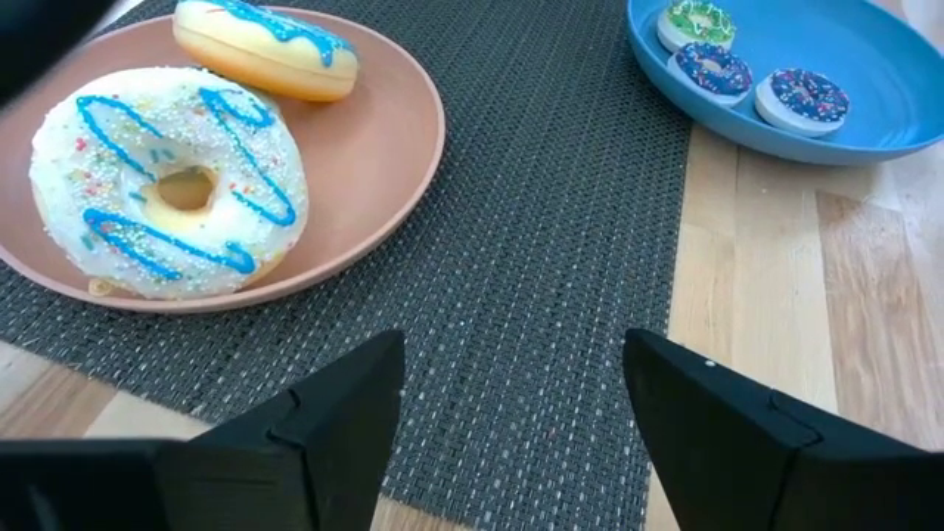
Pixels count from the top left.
Would a gripper starting at the right edge of the image have less or more risk of hitting the blue plate near 837,37 than one at the left edge?
a: less
b: more
b
After rotating the frame by 180°, which direction from the blue-iced donut near 710,68, left or right, would you look to find the white donut near 162,139?
a: right
b: left
a
In a list sorted by decreasing x-coordinate, would an object exactly at the image centre come before or after the blue donut near 807,93?
a: after
b: before
a
A cursor meant for the white donut near 162,139 was placed on the blue donut near 807,93 by mistake. Which direction, as seen in this photo, corrects it: left or right?
a: right
b: left
b
If a portrait-mode effect kept the foreground crisp and blurred the background, which of the white donut near 162,139 or the blue-iced donut near 710,68 would end up blurrier?
a: the white donut
b: the blue-iced donut
b
